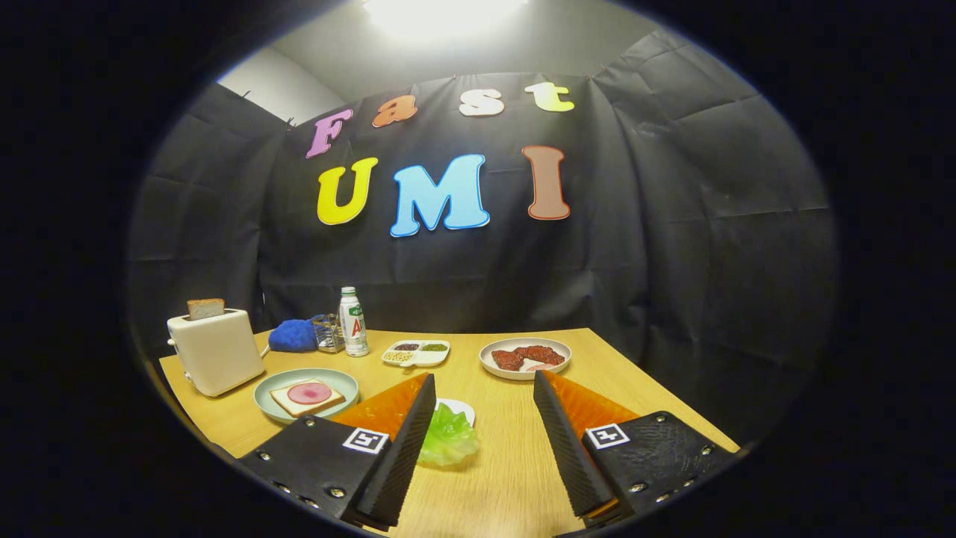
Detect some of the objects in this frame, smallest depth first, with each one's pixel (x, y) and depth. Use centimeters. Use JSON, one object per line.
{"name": "pink ham slice", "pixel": [306, 393], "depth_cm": 26.9}
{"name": "brown meat piece", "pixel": [506, 360], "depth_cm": 48.6}
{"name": "blue cloth", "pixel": [293, 335], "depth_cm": 49.0}
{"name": "brown meat piece", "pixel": [544, 354], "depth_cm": 49.7}
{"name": "white bottle", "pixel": [351, 314], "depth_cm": 52.9}
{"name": "white divided tray", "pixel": [418, 357], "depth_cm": 52.9}
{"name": "white plate", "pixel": [509, 344], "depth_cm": 58.4}

